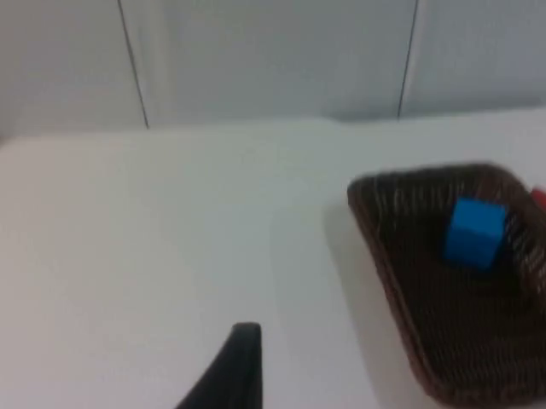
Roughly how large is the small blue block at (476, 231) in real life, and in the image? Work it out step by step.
Actual size ~ 6.7 cm
Edges: (467, 264), (484, 202)
Size in the image = sqrt((484 - 467)**2 + (264 - 202)**2) = 64 px
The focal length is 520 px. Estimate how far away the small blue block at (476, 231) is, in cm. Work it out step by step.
Distance from the camera = focal length * actual size / size in the image = 520 * 6.7 / 64 = 54.4 cm
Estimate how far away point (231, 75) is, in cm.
75.5
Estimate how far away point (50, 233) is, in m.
0.62
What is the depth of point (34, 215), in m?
0.64
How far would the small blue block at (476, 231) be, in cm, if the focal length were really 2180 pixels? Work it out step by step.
Distance from the camera = focal length * actual size / size in the image = 2180 * 6.7 / 64 = 228.2 cm
